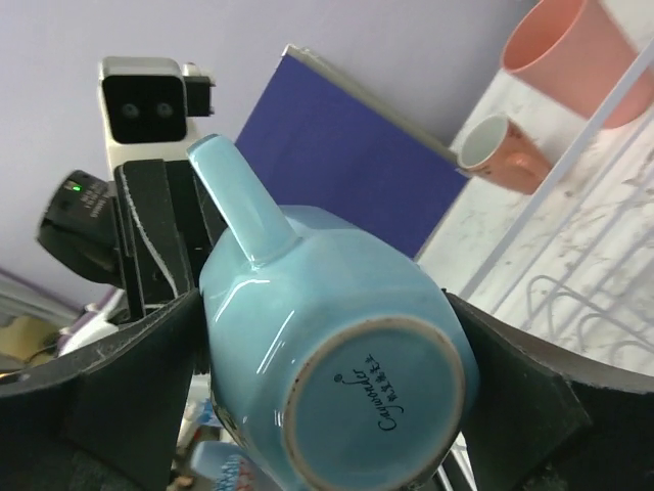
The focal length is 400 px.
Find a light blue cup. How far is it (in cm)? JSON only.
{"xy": [345, 377], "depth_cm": 8.8}
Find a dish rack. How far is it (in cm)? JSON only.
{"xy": [575, 286], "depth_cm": 36.0}
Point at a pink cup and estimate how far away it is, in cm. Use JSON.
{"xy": [568, 50], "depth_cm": 33.1}
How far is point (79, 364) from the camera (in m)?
0.083
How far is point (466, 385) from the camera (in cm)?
9.7
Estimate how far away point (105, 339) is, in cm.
10.0
